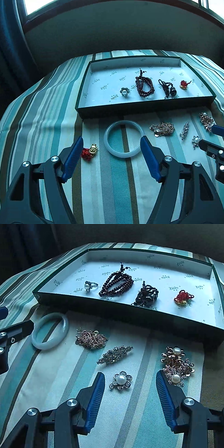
(1) Estimate the distance that separates the red-and-gold charm at (x=183, y=298) and the green-edged box at (x=129, y=312).
A: 51 millimeters B: 191 millimeters C: 99 millimeters D: 27 millimeters
Solution: C
(2) What is the direct line distance between the crystal brooch at (x=114, y=355) and point (x=186, y=259)?
A: 273 millimeters B: 186 millimeters C: 126 millimeters
Solution: A
(3) From the camera's point of view, which is nearer: the crystal brooch at (x=114, y=355) or the red-and-gold charm at (x=183, y=298)?
A: the red-and-gold charm B: the crystal brooch
Solution: B
(4) depth from camera for point (x=66, y=284)
A: 429 millimeters B: 295 millimeters
Solution: B
(5) How far is the pearl flower at (x=121, y=380) from me, looking through this camera?
A: 38 millimeters B: 143 millimeters C: 277 millimeters D: 74 millimeters
Solution: B
(6) Tell which is farther away: point (x=46, y=406) or point (x=72, y=252).
A: point (x=46, y=406) B: point (x=72, y=252)
Solution: B
